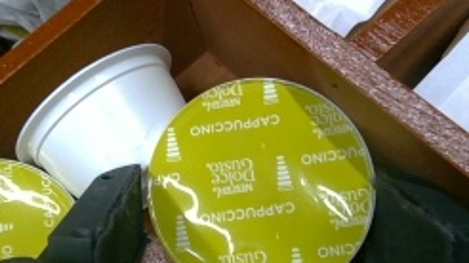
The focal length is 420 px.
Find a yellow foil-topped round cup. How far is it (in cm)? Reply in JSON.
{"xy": [260, 170], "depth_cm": 9.8}
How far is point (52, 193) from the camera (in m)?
0.116
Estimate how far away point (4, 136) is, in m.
0.116
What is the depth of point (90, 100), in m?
0.102
